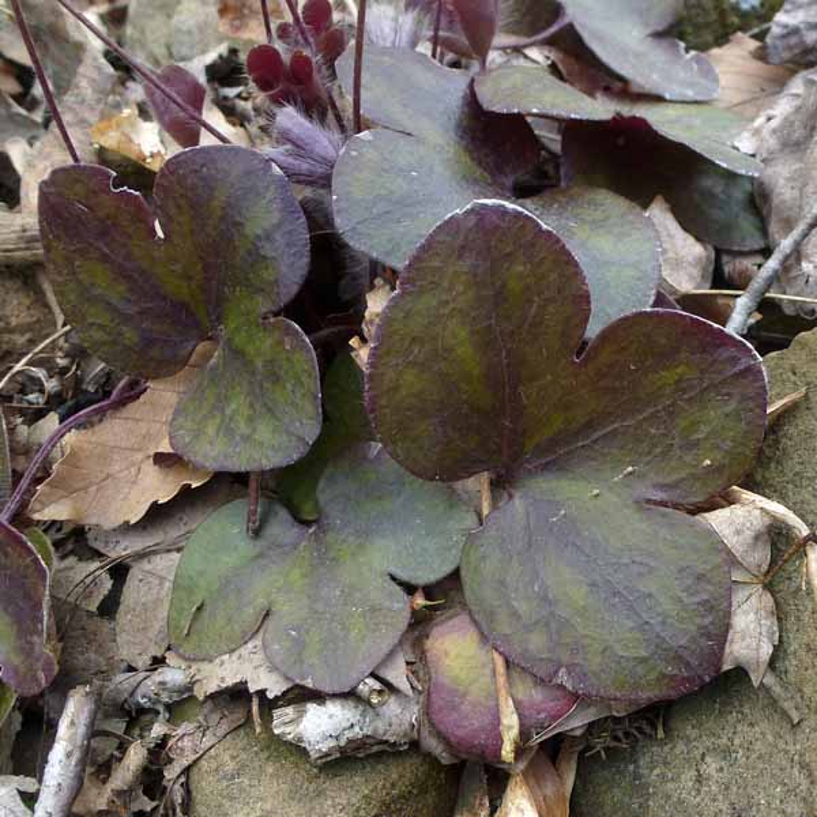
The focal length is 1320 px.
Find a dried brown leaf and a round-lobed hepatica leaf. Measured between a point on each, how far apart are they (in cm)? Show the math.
Dried brown leaf: at (121, 460), depth ≈ 20.6 cm
Round-lobed hepatica leaf: at (571, 451), depth ≈ 17.9 cm
Gap across the image ≈ 6.7 cm
Depth gap = 20.6 - 17.9 = 2.7 cm
Total distance = sqrt(gap across the image^2 + depth gap^2) = sqrt(6.7^2 + 2.7^2) = 7.2 cm
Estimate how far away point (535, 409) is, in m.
0.178
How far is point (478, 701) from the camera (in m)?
0.174
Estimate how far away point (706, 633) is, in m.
0.168
